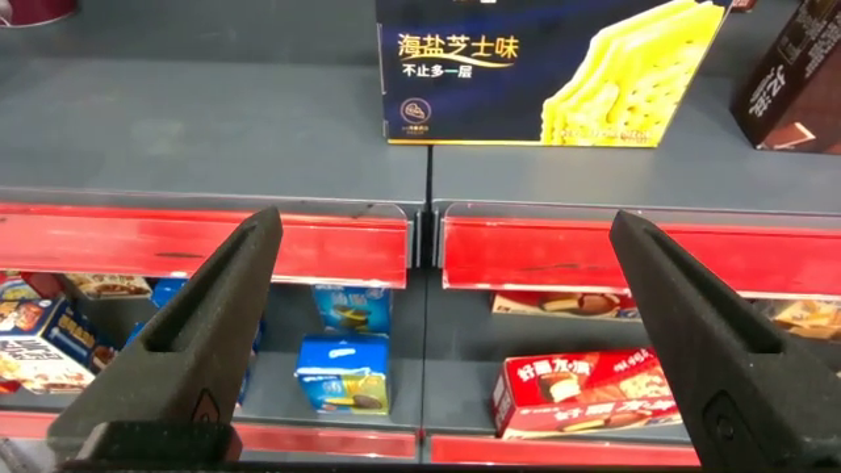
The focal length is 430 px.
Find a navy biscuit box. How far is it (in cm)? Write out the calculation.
Pixel: (549, 72)
Endpoints: (381, 73), (693, 73)
Apparent span = 693 - 381 = 312 px
Real span ≈ 16.3 cm
Distance from the camera = focal length · real span / apparent span = 430 · 16.3 / 312 = 22.5 cm
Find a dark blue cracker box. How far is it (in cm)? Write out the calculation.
Pixel: (343, 360)
Endpoints: (296, 375), (386, 375)
Apparent span = 386 - 296 = 90 px
Real span ≈ 9.8 cm
Distance from the camera = focal length · real span / apparent span = 430 · 9.8 / 90 = 46.8 cm
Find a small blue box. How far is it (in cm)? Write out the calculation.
Pixel: (355, 308)
Endpoints: (319, 307), (391, 311)
Apparent span = √((391 - 319)² + (311 - 307)²) = 72 px
Real span ≈ 9.5 cm
Distance from the camera = focal length · real span / apparent span = 430 · 9.5 / 72 = 56.7 cm
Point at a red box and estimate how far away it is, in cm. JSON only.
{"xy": [568, 393], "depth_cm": 46.5}
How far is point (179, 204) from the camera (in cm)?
24.0
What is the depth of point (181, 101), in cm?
29.1
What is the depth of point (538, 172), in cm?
24.6
